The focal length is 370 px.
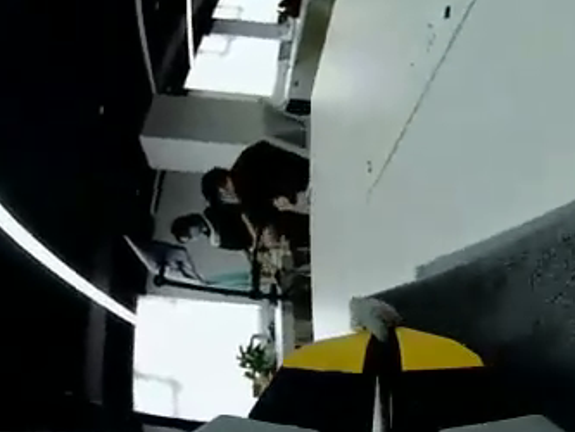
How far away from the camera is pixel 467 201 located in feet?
0.61

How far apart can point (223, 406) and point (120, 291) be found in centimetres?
190.8

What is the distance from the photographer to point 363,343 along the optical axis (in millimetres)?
99

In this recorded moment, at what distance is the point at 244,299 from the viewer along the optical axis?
470.5cm

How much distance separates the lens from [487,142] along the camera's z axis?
16.5 cm

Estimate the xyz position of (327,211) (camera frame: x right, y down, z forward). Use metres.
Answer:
(0.072, -0.008, 0.661)

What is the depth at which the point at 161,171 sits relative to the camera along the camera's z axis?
514.9 cm

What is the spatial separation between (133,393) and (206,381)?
106.7cm

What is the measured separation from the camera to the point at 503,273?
140 millimetres

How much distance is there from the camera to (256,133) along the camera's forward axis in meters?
4.41

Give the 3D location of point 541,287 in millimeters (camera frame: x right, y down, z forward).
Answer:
(95, 31, 114)

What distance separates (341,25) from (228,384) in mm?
4450

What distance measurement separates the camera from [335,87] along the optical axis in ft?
2.17

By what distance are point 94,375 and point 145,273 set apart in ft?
5.49

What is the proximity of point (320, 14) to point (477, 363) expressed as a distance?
10.310ft

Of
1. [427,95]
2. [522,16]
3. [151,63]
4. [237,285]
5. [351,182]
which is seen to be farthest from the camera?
[151,63]

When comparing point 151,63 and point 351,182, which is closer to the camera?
point 351,182

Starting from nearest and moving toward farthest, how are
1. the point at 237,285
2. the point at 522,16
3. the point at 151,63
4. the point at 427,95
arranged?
the point at 522,16 → the point at 427,95 → the point at 237,285 → the point at 151,63

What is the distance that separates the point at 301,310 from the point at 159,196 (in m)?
3.46

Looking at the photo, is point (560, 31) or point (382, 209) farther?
point (382, 209)

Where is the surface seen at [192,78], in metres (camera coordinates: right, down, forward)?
(-1.581, -2.080, 5.353)

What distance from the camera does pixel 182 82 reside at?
531.0cm

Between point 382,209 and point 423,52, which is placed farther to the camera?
point 382,209
